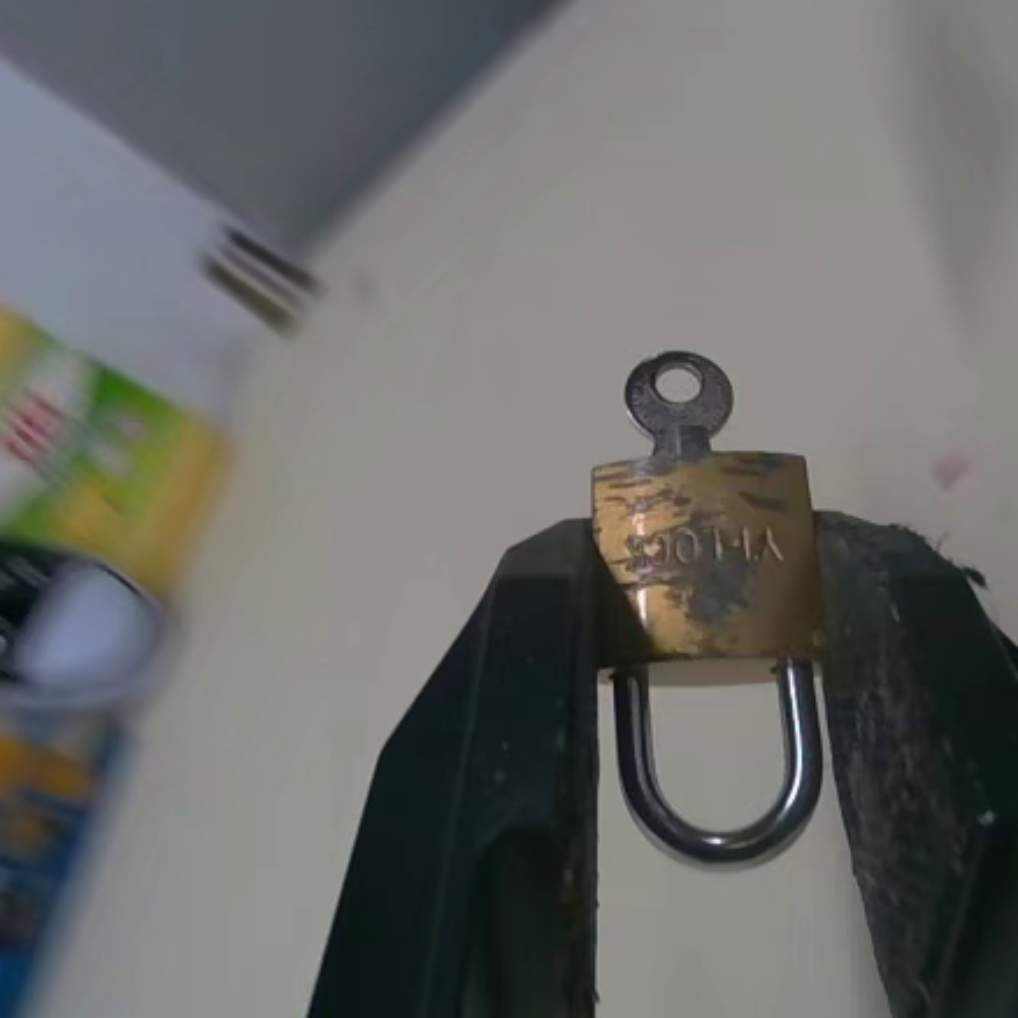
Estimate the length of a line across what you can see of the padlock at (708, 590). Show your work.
Physical span ~ 5.4 cm
Opposite edges: (700, 355), (718, 862)
Apparent span = sqrt((718 - 700)**2 + (862 - 355)**2) = 507 px
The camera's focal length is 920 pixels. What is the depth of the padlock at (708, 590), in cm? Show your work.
Distance = focal length * physical span / apparent span = 920 * 5.4 / 507 = 9.8 cm
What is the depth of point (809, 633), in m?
0.09
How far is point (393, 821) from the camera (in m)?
0.06
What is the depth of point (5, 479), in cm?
47.7
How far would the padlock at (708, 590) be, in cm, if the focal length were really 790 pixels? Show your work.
Distance = focal length * physical span / apparent span = 790 * 5.4 / 507 = 8.4 cm
